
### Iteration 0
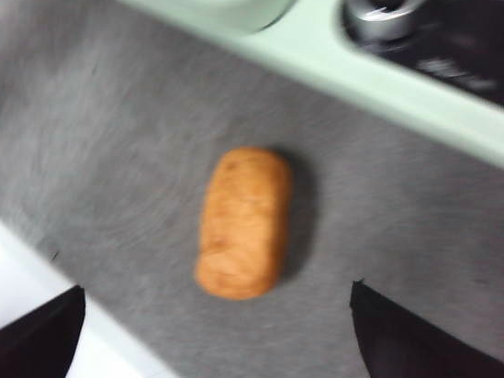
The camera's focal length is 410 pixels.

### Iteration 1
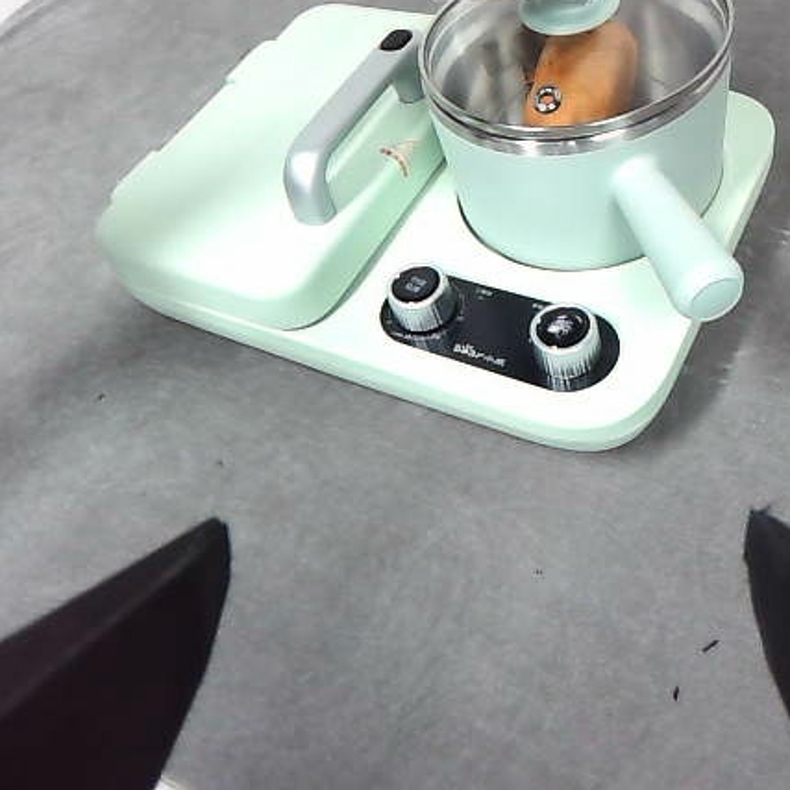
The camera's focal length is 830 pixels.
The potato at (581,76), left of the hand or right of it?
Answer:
Right.
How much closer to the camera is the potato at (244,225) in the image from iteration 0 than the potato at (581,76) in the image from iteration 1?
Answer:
18.4 centimetres.
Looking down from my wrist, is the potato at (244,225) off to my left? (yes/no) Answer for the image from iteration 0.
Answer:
No.
